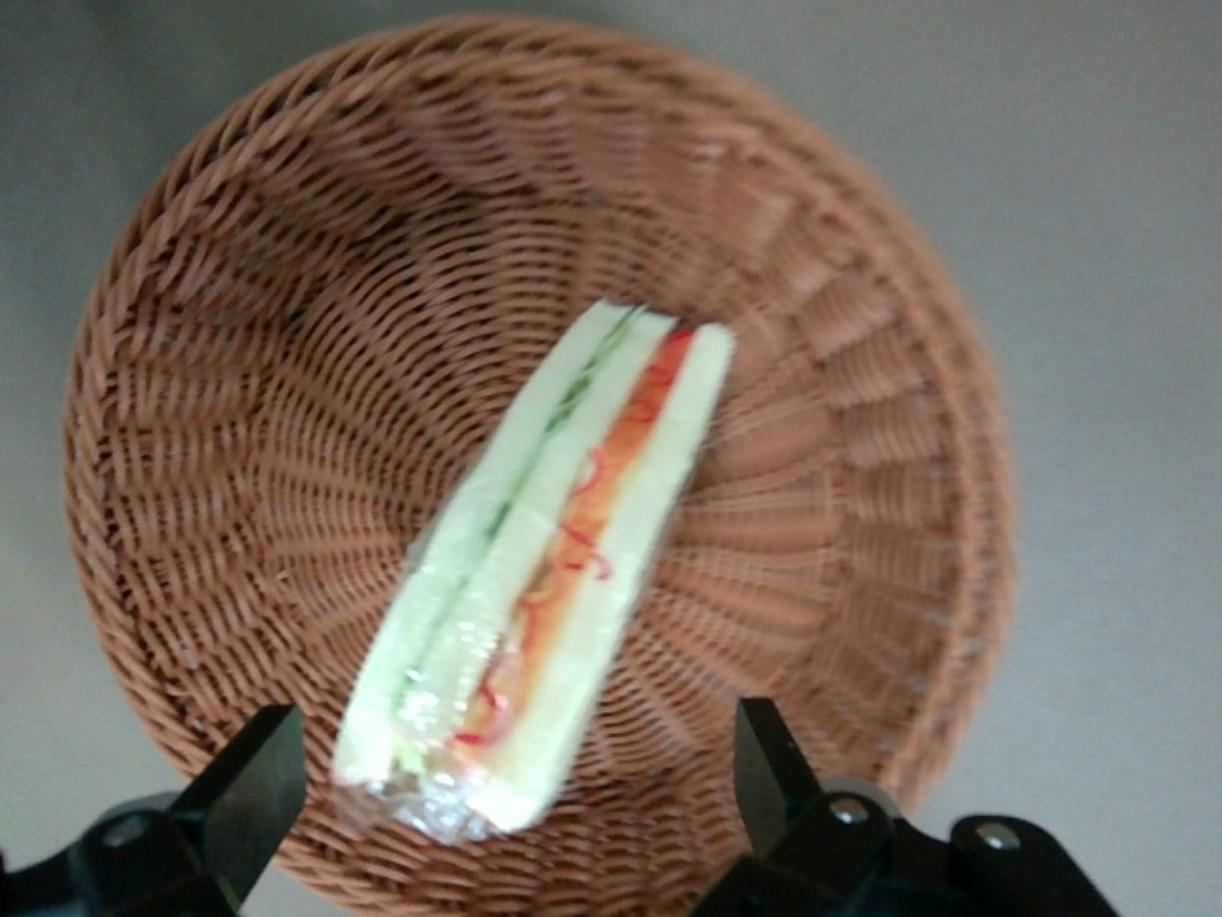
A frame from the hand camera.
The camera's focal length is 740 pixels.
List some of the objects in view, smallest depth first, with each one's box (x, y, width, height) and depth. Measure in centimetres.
1. wrapped sandwich: [332, 302, 399, 539]; 18.1 cm
2. brown wicker basket: [65, 17, 947, 898]; 26.2 cm

